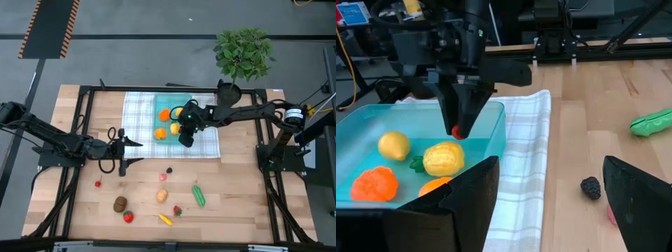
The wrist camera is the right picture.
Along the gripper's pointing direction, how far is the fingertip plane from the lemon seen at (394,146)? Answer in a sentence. The forward offset of the lemon seen at (394,146) from the gripper's fingertips along the approach axis is 20.9 centimetres.
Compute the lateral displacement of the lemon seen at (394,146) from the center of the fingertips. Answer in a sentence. With respect to the gripper tips, the lateral displacement of the lemon seen at (394,146) is 21.6 centimetres left.
